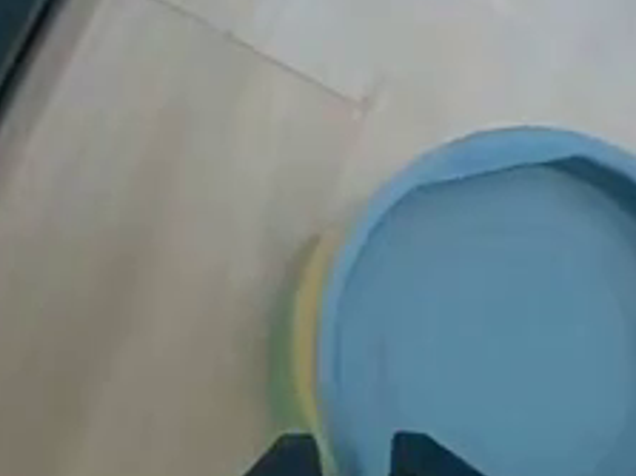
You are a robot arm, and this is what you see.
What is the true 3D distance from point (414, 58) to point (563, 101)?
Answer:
2.8 centimetres.
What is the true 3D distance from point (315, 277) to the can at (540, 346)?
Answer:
3.4 centimetres.
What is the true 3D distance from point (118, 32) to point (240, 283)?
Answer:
4.5 centimetres.
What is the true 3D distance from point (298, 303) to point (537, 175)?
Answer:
4.0 centimetres.
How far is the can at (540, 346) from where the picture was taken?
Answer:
13.0 centimetres.
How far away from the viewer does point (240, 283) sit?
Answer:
14.8 centimetres.
